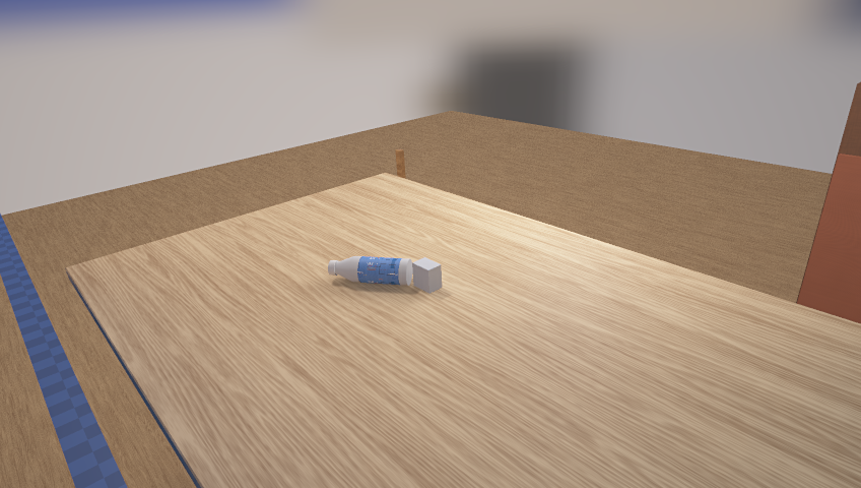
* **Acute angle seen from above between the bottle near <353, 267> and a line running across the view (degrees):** 12
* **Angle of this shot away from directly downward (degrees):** 65
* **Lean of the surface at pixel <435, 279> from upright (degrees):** 0
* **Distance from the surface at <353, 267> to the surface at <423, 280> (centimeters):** 14
